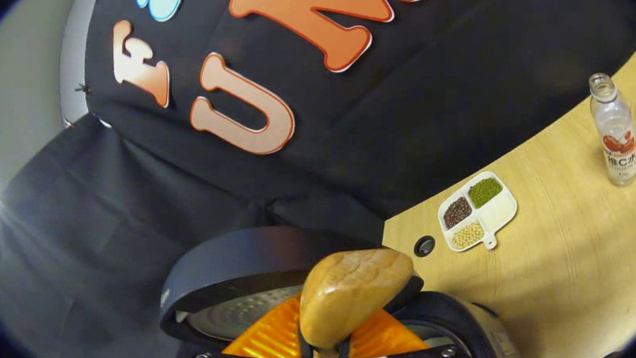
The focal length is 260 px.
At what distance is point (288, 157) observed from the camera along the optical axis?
2.269 ft

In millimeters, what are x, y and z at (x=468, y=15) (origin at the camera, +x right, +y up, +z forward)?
(263, 325, 294)

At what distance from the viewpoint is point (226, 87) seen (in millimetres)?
557

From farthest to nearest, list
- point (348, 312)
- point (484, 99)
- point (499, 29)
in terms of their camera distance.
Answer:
point (484, 99)
point (499, 29)
point (348, 312)

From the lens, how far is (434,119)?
0.487m

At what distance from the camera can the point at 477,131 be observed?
469 mm

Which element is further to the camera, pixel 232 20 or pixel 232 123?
pixel 232 123

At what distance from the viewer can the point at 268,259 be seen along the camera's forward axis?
5.08 inches

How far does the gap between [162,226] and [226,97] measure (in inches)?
19.94

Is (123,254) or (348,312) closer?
(348,312)

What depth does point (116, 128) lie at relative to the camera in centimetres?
74.5

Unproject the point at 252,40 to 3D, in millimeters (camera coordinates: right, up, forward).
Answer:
(-139, 329, 447)

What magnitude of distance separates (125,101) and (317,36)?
2.428 ft

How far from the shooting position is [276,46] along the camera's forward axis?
448mm

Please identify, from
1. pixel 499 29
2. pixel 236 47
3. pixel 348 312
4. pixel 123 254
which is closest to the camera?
pixel 348 312

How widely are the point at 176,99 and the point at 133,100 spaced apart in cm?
22.8

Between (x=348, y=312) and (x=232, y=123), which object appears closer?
(x=348, y=312)

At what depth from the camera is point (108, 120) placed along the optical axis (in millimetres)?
735

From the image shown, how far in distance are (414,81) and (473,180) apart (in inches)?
10.89

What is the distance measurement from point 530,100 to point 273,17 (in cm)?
55.8

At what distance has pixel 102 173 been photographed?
2.203ft

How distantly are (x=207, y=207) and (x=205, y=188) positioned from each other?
73 millimetres

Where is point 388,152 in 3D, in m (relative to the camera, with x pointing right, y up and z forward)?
(0.171, 0.073, 0.594)
